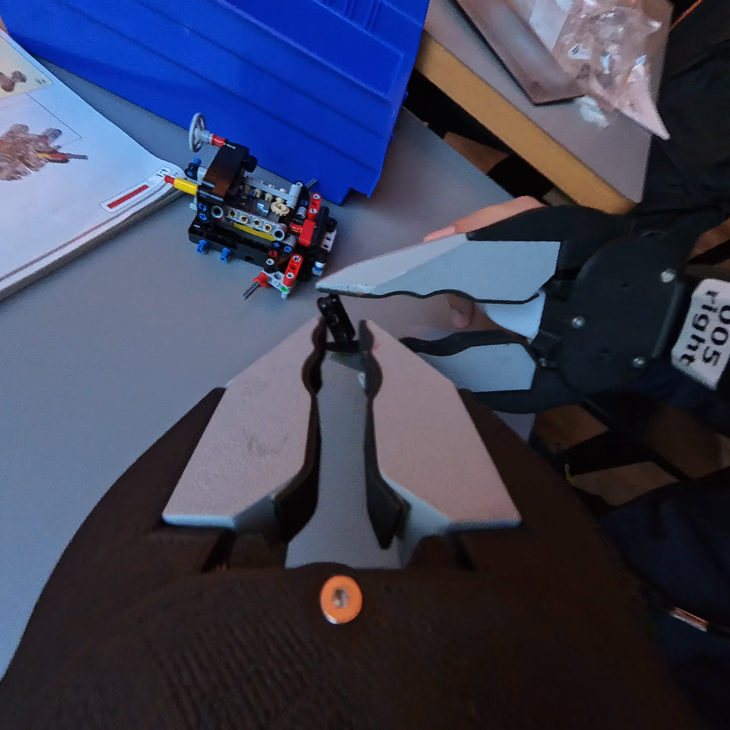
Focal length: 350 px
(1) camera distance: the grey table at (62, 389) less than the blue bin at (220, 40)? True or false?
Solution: true
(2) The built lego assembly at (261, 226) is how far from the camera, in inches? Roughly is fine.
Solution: 9 inches
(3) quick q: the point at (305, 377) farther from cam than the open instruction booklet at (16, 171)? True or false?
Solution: false
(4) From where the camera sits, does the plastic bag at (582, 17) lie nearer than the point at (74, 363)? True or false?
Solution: false
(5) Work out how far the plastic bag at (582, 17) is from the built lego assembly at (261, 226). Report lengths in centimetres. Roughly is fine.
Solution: 46 centimetres
